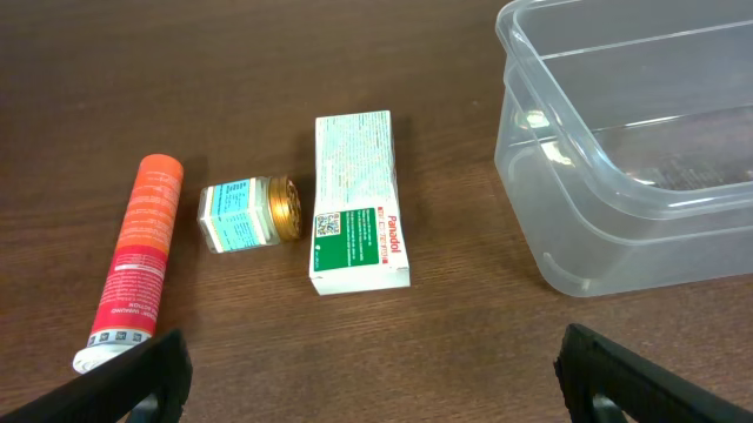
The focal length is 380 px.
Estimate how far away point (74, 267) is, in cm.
24.4
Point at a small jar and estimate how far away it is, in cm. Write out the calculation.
Pixel: (250, 207)
Endpoints: (243, 180), (254, 247)
Apparent span = sqrt((254 - 243)**2 + (247 - 180)**2) = 68 px
True span ~ 4.0 cm
Distance from the camera = focal length * true span / apparent span = 380 * 4.0 / 68 = 22.4 cm
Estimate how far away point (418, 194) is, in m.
0.252
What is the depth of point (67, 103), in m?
0.348
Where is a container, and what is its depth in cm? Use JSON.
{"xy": [624, 156], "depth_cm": 25.2}
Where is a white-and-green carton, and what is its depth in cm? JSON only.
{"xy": [359, 257], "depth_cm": 19.8}
